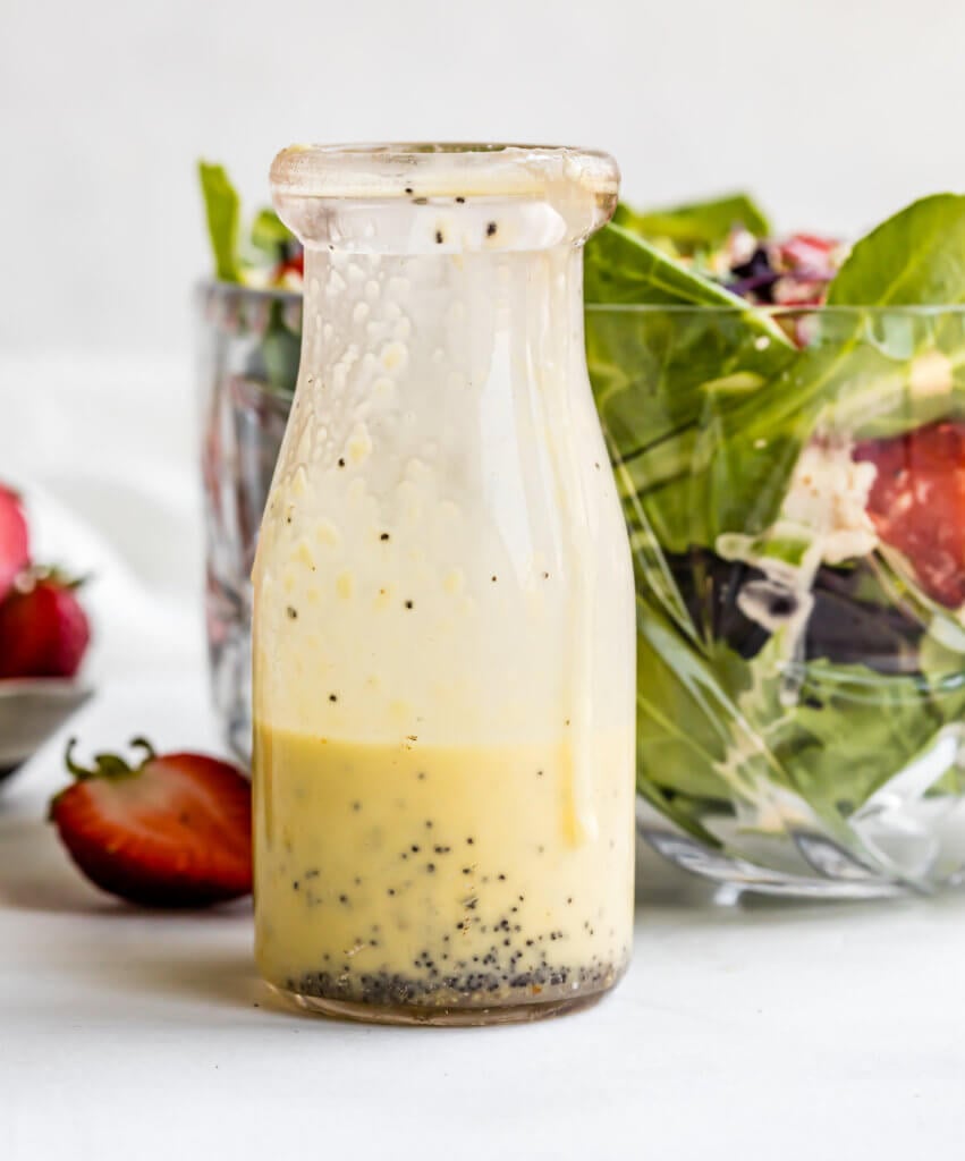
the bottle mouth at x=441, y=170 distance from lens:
0.463m
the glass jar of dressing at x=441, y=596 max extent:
0.139m
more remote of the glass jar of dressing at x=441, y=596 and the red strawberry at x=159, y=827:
the red strawberry
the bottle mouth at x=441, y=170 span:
0.055m
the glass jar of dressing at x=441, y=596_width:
0.059m
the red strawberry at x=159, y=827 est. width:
0.029m
